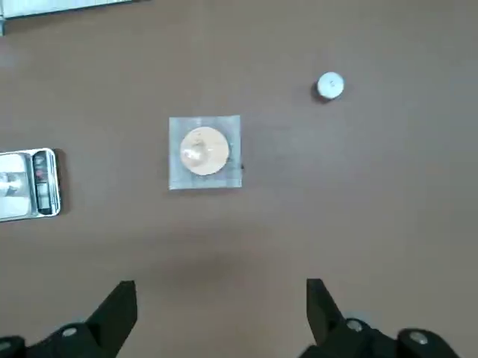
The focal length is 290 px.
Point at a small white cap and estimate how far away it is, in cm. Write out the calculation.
Location: (331, 81)
Edge pixels: (320, 95), (340, 75)
Size in the image = √((340 - 320)² + (95 - 75)²) = 28 px
Physical size ≈ 5.6 cm
Distance = focal length × physical size / size in the image = 290 × 5.6 / 28 = 58.0 cm
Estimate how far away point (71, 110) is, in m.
0.65
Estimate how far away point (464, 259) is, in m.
0.61
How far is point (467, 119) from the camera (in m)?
0.61
